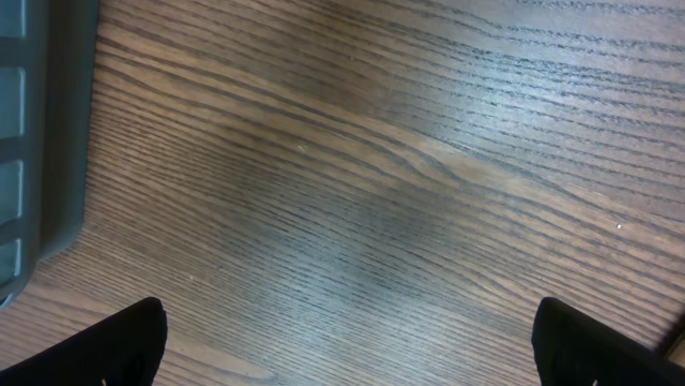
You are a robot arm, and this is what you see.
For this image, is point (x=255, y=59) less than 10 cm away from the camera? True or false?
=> False
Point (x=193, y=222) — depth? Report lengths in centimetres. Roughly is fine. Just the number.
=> 19
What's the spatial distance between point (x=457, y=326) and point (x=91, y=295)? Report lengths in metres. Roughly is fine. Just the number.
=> 0.22
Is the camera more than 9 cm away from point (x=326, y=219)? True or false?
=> True
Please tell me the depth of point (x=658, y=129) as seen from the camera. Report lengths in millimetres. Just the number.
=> 142
